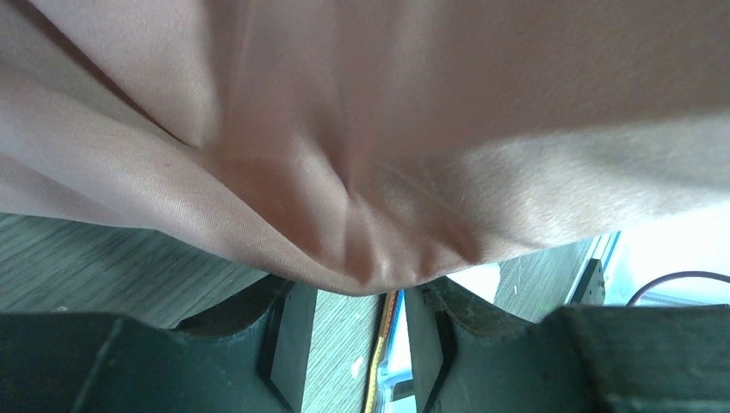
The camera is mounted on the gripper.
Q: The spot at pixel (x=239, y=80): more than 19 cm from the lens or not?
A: no
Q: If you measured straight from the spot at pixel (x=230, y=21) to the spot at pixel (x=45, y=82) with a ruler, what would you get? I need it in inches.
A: ~1.8 in
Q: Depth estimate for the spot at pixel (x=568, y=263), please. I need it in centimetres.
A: ~41.0 cm
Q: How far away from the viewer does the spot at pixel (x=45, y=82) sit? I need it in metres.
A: ~0.088 m
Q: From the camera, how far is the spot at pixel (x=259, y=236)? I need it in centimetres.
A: ~9.2 cm
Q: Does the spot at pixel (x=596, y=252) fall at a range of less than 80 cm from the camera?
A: yes
